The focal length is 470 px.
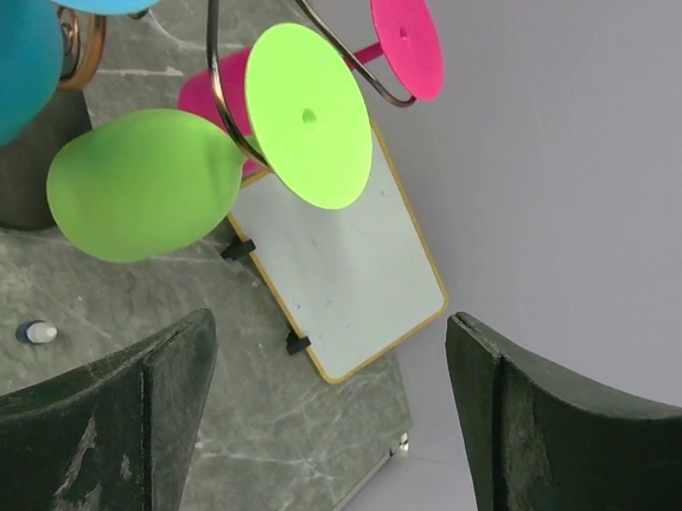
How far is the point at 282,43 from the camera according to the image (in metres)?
0.18

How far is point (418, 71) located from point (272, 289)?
14.36 inches

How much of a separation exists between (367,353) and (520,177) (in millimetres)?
311

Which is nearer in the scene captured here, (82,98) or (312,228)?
(82,98)

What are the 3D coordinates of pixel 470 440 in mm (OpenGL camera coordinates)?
(33, -48, -119)

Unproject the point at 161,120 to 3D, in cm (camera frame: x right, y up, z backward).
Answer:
(-8.4, 6.3, -22.0)

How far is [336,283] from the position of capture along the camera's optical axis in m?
0.60

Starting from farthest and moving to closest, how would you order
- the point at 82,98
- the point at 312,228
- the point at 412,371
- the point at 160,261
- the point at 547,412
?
the point at 412,371, the point at 312,228, the point at 160,261, the point at 82,98, the point at 547,412

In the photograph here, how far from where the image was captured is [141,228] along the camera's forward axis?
24.2cm

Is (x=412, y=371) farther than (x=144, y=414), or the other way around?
(x=412, y=371)

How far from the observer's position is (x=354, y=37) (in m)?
0.70

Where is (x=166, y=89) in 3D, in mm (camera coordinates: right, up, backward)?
(-194, 184, -522)

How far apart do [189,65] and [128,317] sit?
297 millimetres

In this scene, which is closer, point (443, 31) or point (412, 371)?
point (443, 31)

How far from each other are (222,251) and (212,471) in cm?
24.7

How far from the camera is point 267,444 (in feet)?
1.88

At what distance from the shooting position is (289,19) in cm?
68.7

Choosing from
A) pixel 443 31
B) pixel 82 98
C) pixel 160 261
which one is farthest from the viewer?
pixel 443 31

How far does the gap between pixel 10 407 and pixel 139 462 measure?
0.089ft

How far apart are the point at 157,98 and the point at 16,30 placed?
35.3 cm

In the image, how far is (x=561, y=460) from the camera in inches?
2.62

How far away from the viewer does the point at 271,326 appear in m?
0.60

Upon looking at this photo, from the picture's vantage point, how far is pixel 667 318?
52.6 centimetres
